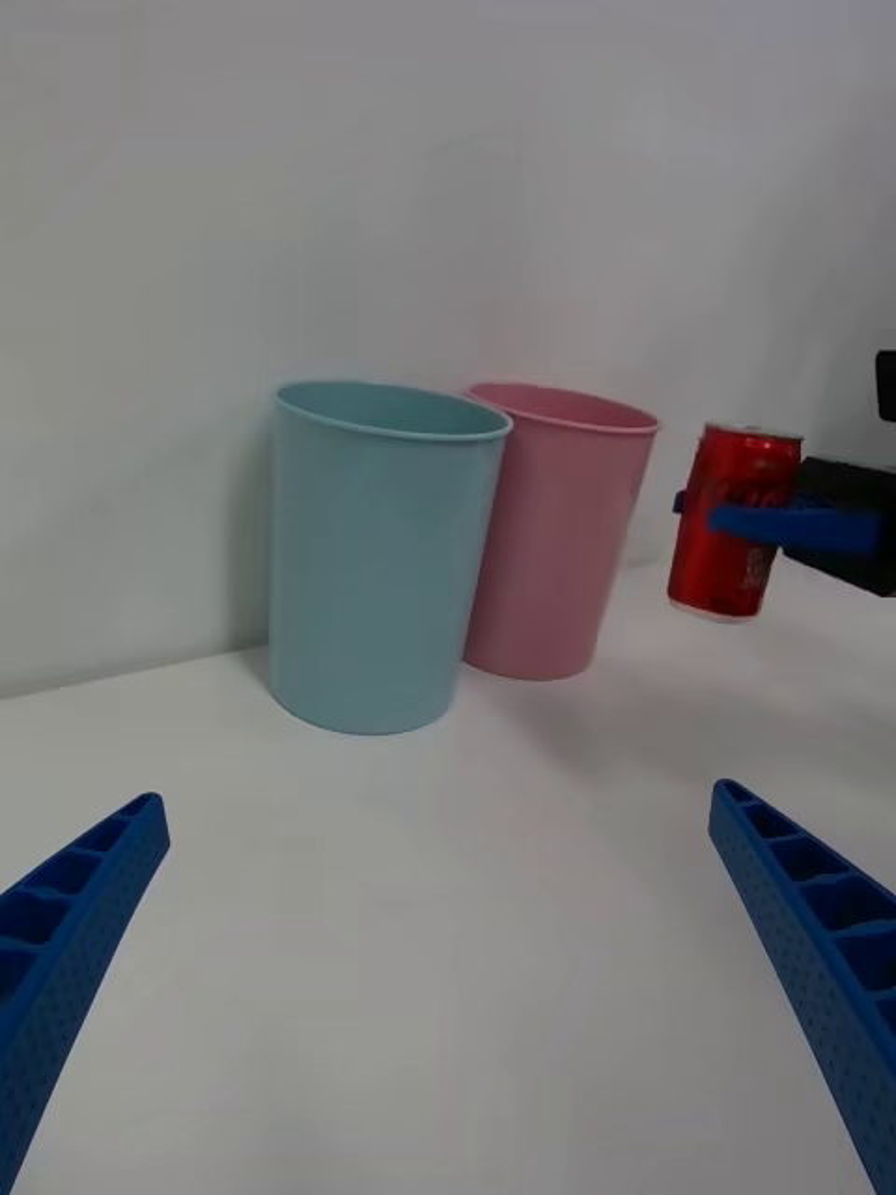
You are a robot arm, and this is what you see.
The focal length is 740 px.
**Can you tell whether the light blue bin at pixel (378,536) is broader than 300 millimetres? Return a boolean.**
False

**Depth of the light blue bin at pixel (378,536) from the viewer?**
44.9 centimetres

